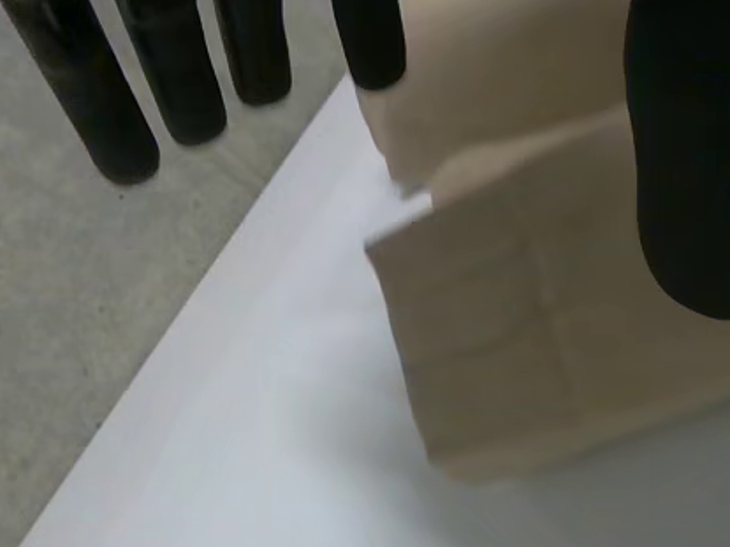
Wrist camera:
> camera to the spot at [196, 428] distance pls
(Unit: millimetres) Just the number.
350
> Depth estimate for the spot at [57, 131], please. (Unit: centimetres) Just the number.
50.2
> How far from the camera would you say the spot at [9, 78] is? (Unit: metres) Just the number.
0.487
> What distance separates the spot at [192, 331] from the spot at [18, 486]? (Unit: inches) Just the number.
6.8
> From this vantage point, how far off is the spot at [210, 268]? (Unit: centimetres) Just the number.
55.6
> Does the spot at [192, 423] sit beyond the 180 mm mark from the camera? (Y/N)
Y
